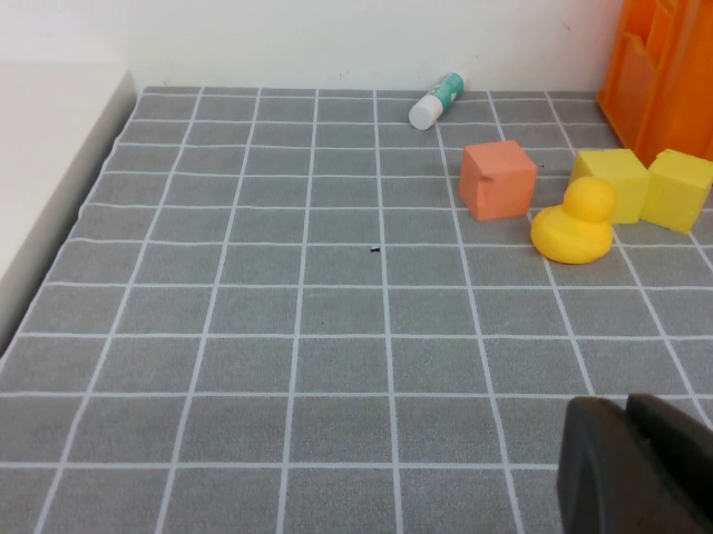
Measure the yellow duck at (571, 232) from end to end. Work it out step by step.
Real span ≈ 5.5 cm
Edge pixels: (569, 263), (576, 180)
Span in pixels = √((576 − 569)² + (263 − 180)²) = 83 px
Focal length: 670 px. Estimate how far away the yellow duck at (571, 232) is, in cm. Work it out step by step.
Distance from the camera = focal length × real span / span in pixels = 670 × 5.5 / 83 = 44.4 cm
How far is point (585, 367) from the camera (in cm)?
36.0
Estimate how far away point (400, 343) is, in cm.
37.3
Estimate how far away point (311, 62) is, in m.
0.614
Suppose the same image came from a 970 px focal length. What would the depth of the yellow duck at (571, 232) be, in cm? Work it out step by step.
Distance from the camera = focal length × real span / span in pixels = 970 × 5.5 / 83 = 64.3 cm
